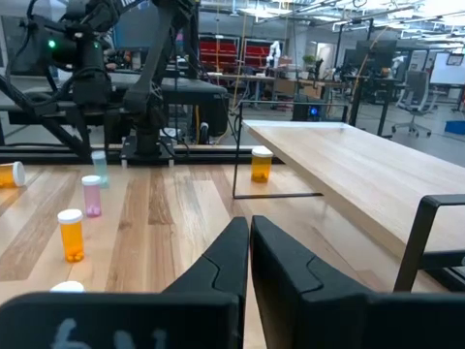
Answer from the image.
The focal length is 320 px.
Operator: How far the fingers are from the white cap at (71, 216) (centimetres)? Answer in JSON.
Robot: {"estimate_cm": 31.8}
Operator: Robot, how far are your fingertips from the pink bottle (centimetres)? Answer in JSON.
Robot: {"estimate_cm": 41.5}
